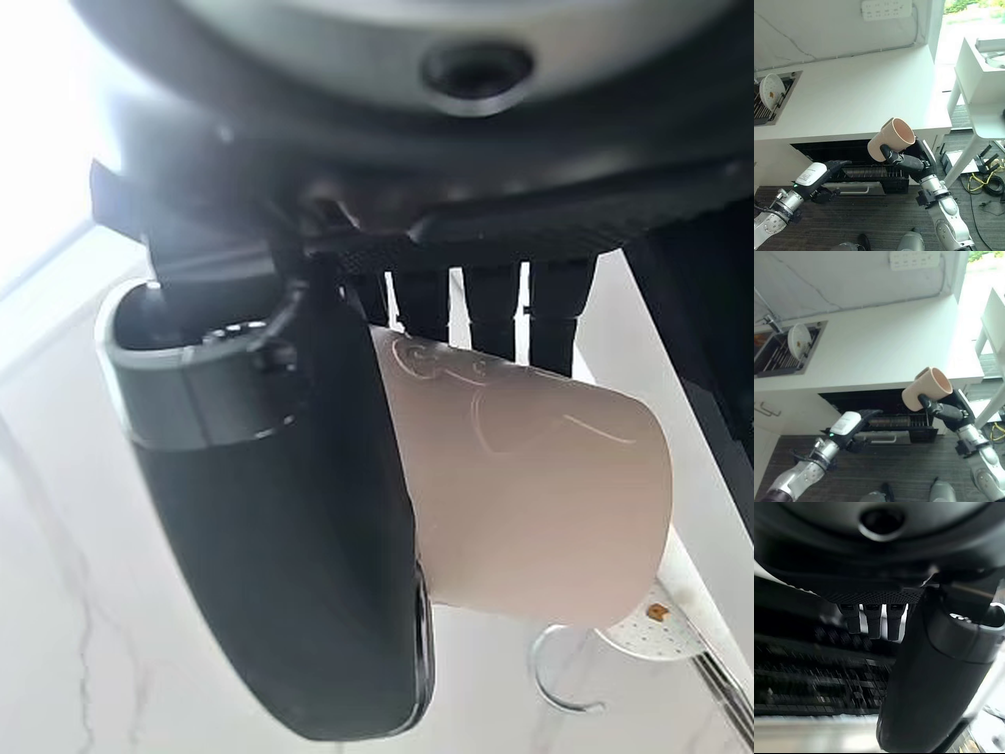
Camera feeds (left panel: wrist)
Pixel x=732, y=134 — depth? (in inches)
approx. 1.8 inches
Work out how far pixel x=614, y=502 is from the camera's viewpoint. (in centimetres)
approx. 10.2 centimetres
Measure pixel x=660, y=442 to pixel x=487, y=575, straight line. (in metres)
approx. 0.054 metres
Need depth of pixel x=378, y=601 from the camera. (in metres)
approx. 0.071 metres
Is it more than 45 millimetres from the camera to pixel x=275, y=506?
yes
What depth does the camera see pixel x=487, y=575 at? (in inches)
approx. 3.9 inches
